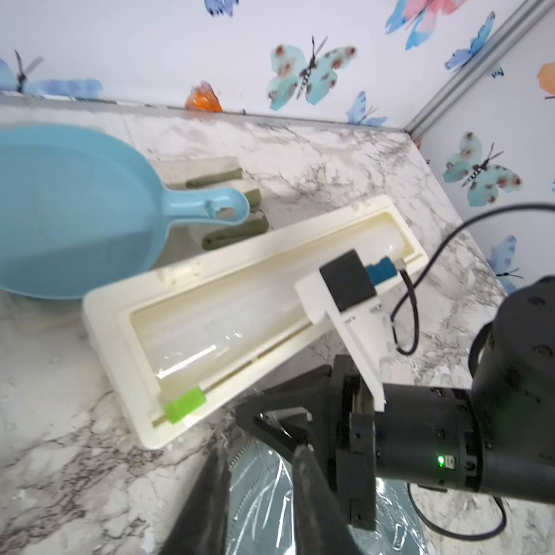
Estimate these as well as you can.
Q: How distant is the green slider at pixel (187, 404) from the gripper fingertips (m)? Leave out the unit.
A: 0.100
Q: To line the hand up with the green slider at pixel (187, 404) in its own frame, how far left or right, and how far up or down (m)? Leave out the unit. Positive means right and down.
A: (-0.041, 0.055)
